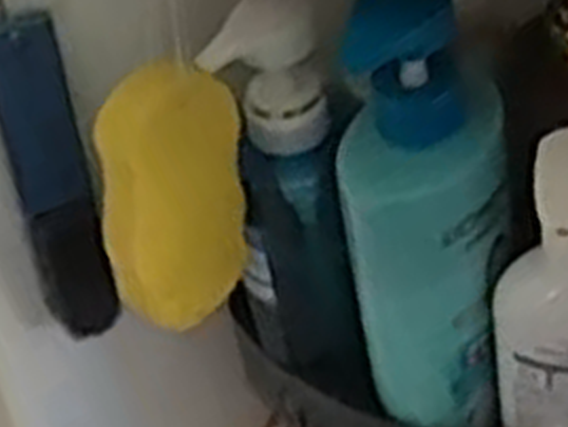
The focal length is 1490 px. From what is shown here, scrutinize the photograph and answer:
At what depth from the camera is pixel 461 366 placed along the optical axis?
66.6 cm

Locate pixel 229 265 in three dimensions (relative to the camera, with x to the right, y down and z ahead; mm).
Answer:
(-23, 22, 641)

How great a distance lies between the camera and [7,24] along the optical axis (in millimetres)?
622

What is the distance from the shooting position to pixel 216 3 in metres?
0.675

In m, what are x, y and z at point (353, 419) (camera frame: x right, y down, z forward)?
(0.033, 0.097, 0.708)

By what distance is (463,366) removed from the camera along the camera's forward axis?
0.667m

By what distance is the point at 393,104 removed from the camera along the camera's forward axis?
58.9 cm

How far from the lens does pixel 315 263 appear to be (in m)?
0.691

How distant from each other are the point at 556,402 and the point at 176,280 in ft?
0.570

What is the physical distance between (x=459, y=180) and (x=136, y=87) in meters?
0.135

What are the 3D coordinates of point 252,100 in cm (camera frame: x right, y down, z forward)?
(-1.3, -4.8, 63.0)

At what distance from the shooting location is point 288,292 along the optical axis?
705 millimetres

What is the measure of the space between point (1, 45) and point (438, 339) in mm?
223

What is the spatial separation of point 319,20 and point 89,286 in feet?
0.547

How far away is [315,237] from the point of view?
68.1cm

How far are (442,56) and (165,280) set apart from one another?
0.148m

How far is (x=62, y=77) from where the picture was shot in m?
0.636
